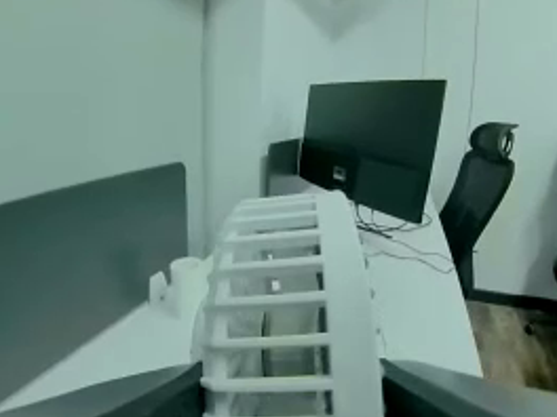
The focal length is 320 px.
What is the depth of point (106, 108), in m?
0.66
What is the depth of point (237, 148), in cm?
101.0
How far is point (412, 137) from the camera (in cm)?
75.4
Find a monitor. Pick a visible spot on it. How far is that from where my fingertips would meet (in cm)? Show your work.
Where the fingertips would meet: at (308, 353), depth ~ 11.0 cm
Monitor: at (370, 144), depth ~ 88.0 cm
Forward = object depth - fingertip depth = 88.0 - 11.0 = 77.0 cm
Right of the fingertips ~ 23.0 cm
Down from the fingertips ~ -23.4 cm
Total distance = sqrt(forward**2 + right**2 + down**2) = sqrt(77.0**2 + 23.0**2 + (-23.4)**2) = 83.7 cm
